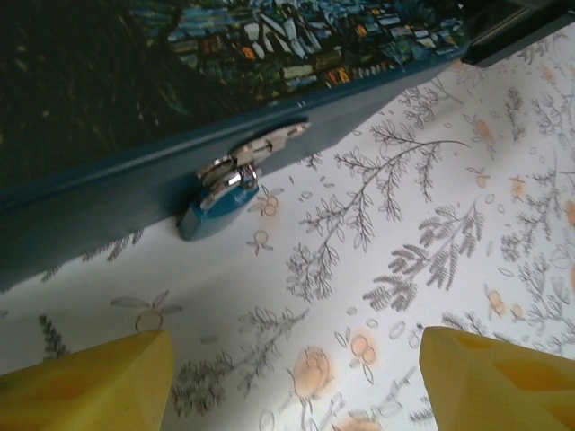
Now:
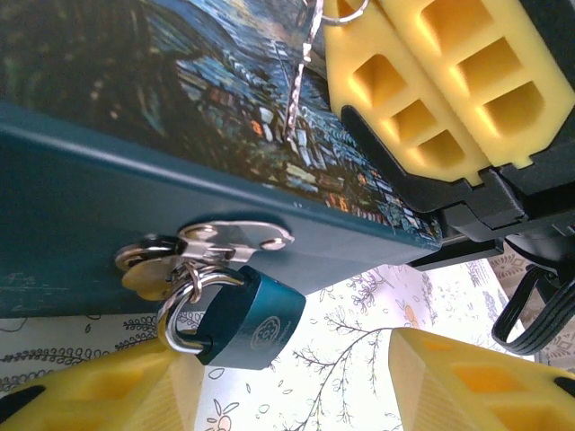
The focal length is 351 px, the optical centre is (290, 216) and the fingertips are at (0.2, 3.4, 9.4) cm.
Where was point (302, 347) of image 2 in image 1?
[344, 152]
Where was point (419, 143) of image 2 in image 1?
out of view
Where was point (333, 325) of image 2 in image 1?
[380, 136]
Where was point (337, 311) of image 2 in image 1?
[385, 124]
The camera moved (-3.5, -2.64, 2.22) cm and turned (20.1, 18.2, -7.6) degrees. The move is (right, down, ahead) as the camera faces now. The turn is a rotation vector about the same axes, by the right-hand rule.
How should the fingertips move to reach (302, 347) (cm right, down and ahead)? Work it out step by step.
Same point in image 1: (344, 152)
Lens distortion: small
Corrected for the turn = (344, 152) rotated by (-20.1, -18.2, 7.6) degrees = (230, 277)
Parallax in x = 230 - 302 = -72 px
Pixels from centre = 230 - 290 = -60 px
Depth = (focal length * move right - pixels from centre * move ahead) / parallax = (351 * (-3.5) - (-60) * 2.22) / (-72) = (-1228.5 - (-133.2)) / (-72) = -1095.3 / (-72) = 15.2 cm
Right of the camera = (x - centre x) * depth / focal length = (302 - 290) * 15.2 / 351 = 0.5 cm
Down from the camera = (y - centre y) * depth / focal length = (347 - 216) * 15.2 / 351 = 5.7 cm
Offset = (right, down, depth) - fingertips = (0.5, 5.7, 15.2) - (0.2, 3.4, 9.4) = (0.3, 2.3, 5.8) cm
If I closed now, would that point be between the fingertips? no
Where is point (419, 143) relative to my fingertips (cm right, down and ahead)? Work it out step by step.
Same point in image 1: out of view, so can't triangulate
Depth: about 8.6 cm
Right of the camera = (x - centre x) * depth / focal length = (419 - 290) * 8.6 / 351 = 3.2 cm
Down from the camera = (y - centre y) * depth / focal length = (143 - 216) * 8.6 / 351 = -1.8 cm
Offset = (right, down, depth) - fingertips = (3.2, -1.8, 8.6) - (0.2, 3.4, 9.4) = (3.0, -5.2, -0.8) cm
If I closed now, would that point be between the fingertips? no
